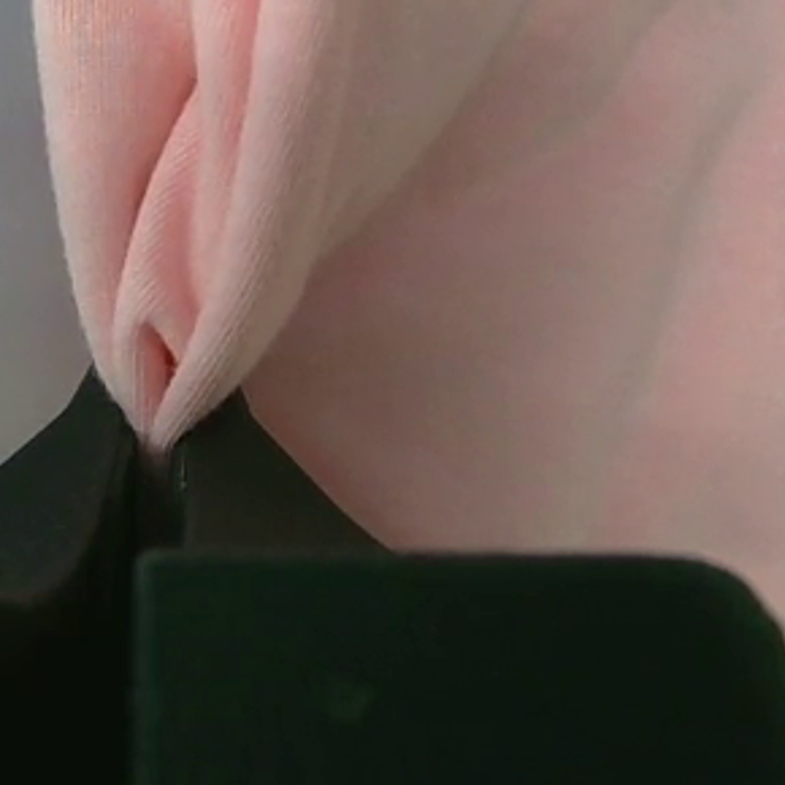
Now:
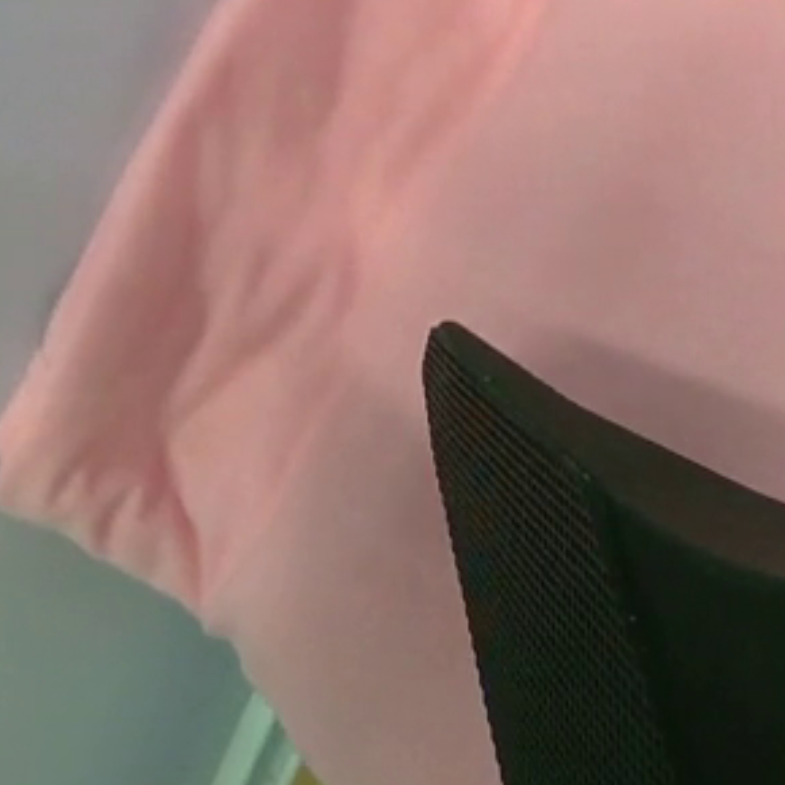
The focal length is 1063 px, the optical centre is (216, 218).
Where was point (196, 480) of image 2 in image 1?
hidden
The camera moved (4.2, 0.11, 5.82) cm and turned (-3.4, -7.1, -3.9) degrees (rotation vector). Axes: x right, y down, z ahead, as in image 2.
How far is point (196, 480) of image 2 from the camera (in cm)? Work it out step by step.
In image 1: hidden, so can't triangulate
Depth by eye ≈ 21.7 cm
